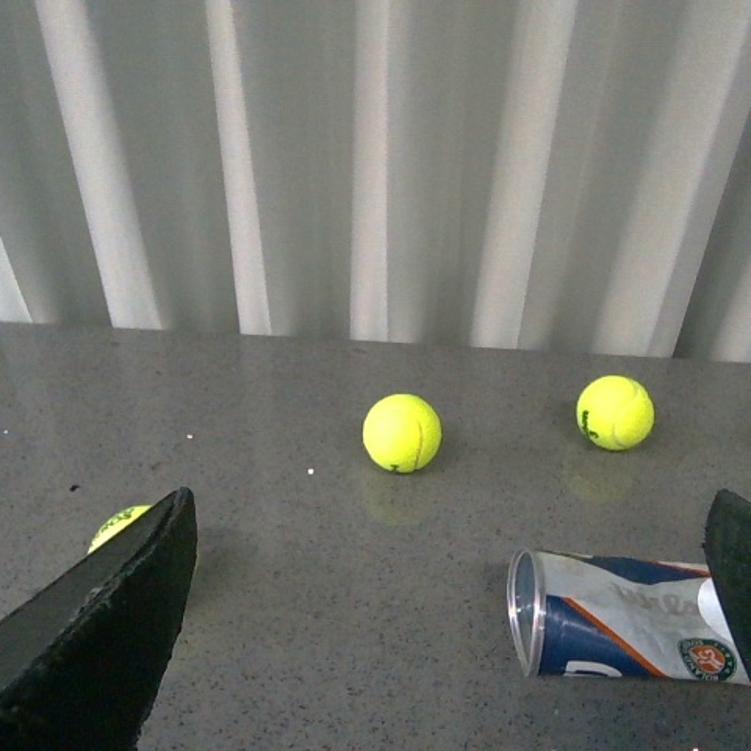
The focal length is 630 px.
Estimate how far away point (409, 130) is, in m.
0.63
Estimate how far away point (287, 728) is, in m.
0.35
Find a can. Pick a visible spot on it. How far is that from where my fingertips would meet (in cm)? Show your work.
Where the fingertips would meet: pixel (443, 516), depth ≈ 10.2 cm
Can: pixel (585, 614), depth ≈ 35.7 cm
Ahead = object depth − fingertip depth = 35.7 − 10.2 = 25.5 cm
Right of the fingertips ≈ 10.4 cm
Down from the fingertips ≈ 11.0 cm
Distance = √(ahead² + right² + down²) = √(25.5² + 10.4² + 11.0²) = 29.7 cm
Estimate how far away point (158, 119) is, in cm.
65.1
